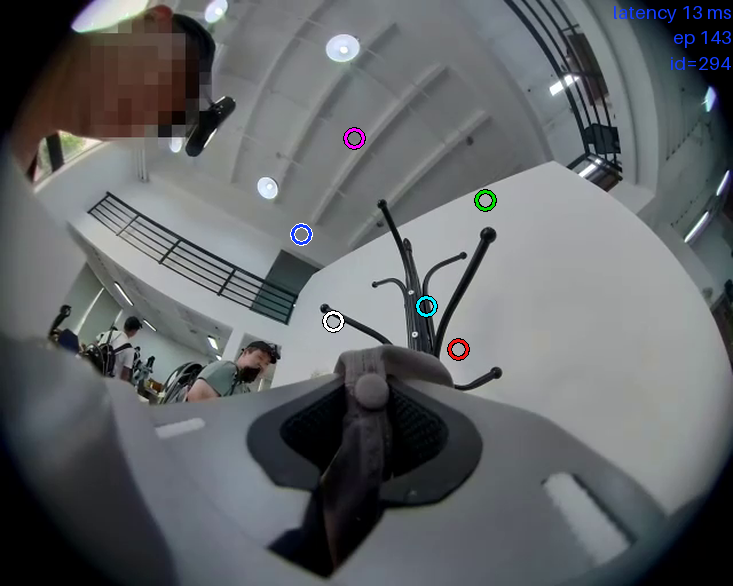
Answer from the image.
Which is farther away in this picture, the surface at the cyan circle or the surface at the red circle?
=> surface at the red circle
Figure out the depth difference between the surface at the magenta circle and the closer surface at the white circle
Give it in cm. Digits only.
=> 184
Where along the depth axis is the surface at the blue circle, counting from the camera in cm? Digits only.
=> 516
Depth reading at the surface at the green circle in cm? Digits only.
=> 68
